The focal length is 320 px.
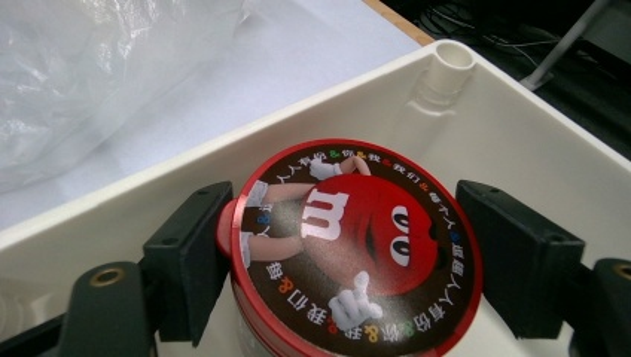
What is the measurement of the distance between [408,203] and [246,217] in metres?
0.038

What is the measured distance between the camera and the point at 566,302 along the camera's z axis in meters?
0.062

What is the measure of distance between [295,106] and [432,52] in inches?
2.63

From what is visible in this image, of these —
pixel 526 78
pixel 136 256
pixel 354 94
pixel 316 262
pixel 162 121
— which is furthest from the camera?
pixel 526 78

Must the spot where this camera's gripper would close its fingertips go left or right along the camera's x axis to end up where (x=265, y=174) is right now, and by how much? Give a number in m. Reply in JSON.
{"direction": "left", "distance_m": 0.021}

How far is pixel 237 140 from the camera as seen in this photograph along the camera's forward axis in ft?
0.309

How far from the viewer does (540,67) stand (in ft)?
4.372

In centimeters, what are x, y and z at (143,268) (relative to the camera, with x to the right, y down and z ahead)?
(-3.2, 1.7, 6.1)

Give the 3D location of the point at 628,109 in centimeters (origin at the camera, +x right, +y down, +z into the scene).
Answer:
(137.4, -30.2, 141.0)

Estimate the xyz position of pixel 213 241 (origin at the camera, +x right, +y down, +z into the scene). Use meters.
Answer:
(-0.023, 0.014, 0.074)

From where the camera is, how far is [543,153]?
0.419 ft

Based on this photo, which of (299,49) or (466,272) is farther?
(299,49)

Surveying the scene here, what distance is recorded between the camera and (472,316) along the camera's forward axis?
6.5 cm

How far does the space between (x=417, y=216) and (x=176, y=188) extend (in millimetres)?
66

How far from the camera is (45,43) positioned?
0.150 metres

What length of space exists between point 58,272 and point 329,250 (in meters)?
0.073

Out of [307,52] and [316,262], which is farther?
[307,52]

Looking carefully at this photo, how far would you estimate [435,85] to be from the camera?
0.139 meters

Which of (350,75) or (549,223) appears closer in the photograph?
(549,223)

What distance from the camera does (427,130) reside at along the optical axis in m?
0.156

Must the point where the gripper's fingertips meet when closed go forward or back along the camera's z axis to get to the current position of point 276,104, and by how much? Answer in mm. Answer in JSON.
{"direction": "forward", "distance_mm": 105}

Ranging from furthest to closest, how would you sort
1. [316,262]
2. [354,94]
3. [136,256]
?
[354,94], [136,256], [316,262]

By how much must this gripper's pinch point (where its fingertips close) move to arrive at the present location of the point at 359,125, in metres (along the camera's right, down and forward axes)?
(0.010, -0.029, 0.023)

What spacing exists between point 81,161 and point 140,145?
30 millimetres

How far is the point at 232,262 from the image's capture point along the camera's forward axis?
0.214 feet

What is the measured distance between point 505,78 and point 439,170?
0.056 metres

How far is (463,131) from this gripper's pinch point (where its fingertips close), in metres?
0.077
